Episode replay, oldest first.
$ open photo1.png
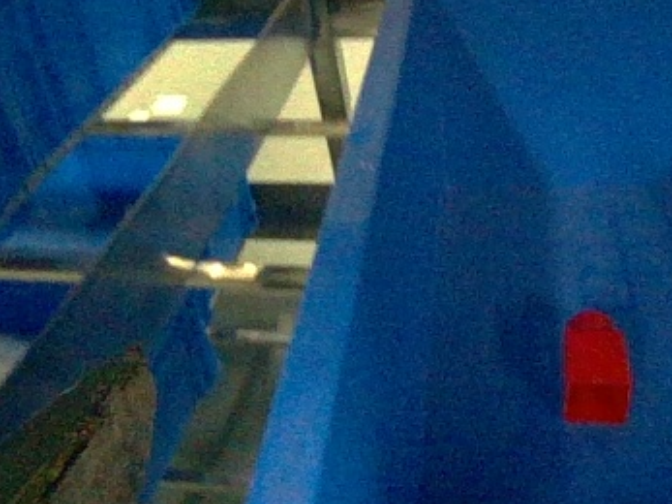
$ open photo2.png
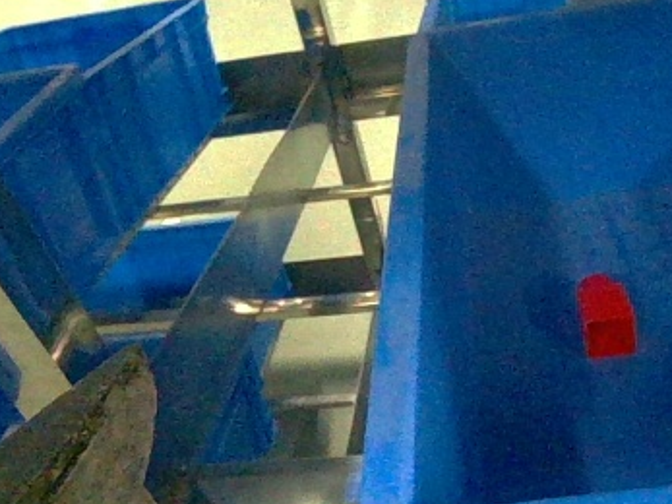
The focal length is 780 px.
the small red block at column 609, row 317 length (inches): 2.2
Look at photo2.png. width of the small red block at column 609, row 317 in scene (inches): 1.4
